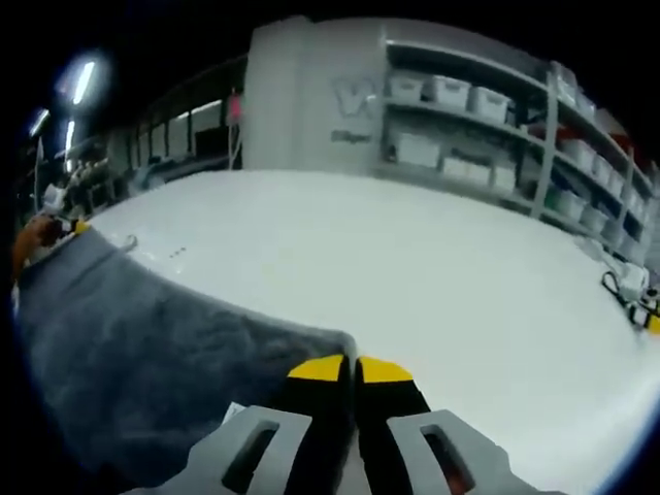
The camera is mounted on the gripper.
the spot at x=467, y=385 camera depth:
11 centimeters
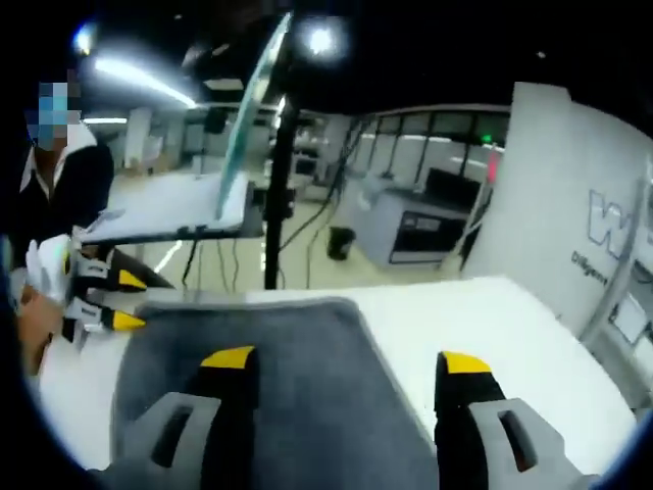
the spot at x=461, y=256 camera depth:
253 centimeters
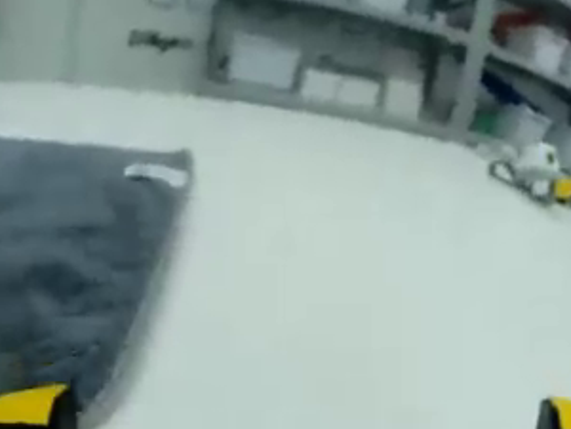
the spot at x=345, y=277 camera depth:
43 centimeters
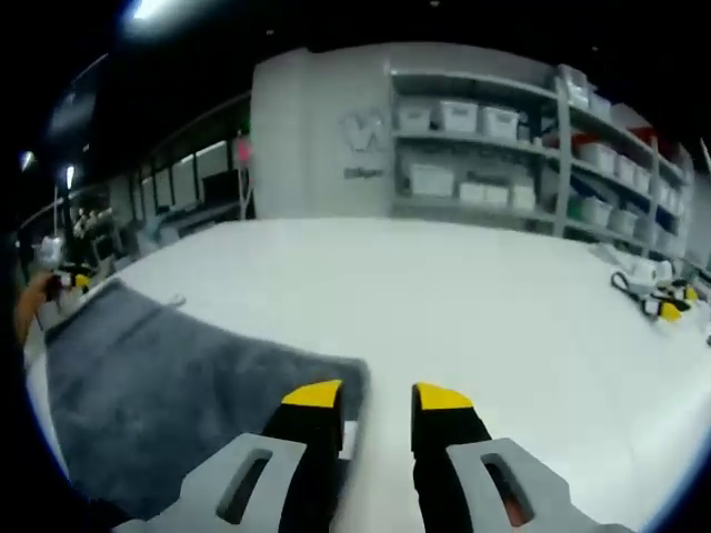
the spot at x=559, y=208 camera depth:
157 centimeters
